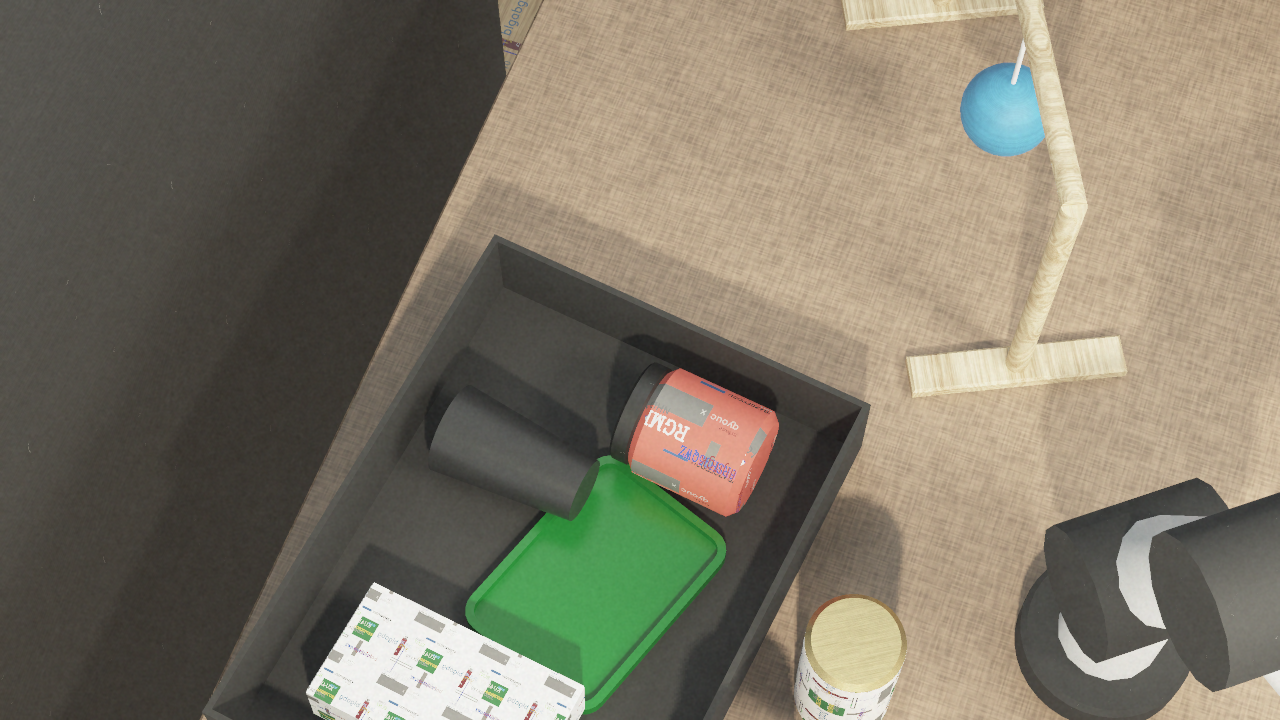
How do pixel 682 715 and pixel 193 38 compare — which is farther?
pixel 193 38

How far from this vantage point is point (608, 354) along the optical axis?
159.2 centimetres

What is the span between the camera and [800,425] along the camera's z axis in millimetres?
1567

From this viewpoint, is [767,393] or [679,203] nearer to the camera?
[767,393]

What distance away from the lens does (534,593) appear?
1510mm

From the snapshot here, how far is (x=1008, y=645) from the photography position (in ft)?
4.914

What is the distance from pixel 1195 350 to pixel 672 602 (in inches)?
17.28

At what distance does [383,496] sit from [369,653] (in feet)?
0.475

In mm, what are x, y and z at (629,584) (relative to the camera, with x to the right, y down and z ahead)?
(-7, 159, 1512)

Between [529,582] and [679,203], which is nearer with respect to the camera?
[529,582]

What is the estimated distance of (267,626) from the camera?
1.439m

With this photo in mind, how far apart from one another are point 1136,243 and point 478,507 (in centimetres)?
54.1

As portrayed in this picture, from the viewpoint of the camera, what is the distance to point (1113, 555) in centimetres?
131.1

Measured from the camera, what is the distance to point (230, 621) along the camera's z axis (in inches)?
88.81

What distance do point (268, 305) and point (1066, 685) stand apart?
0.920 m

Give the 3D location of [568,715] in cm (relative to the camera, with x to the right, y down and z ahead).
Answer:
(-4.7, 23.6, 142.0)

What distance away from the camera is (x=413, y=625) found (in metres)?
1.449
